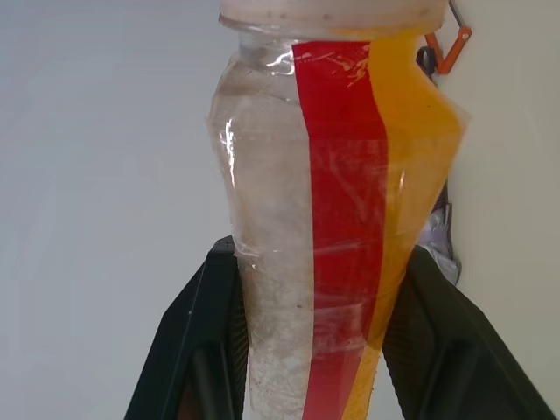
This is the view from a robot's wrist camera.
please estimate depth for the spot at (263, 288)
7.1 cm
How far away from the viewer does the spot at (325, 405) sit?
8.6 cm
Order the spot at (477, 28) and the spot at (355, 302) by distance to the camera: which is closest?
The spot at (355, 302)
Is the gap between the camera and the spot at (445, 298) smaller than 10 cm? Write 1 for yes and 0 for no.
1
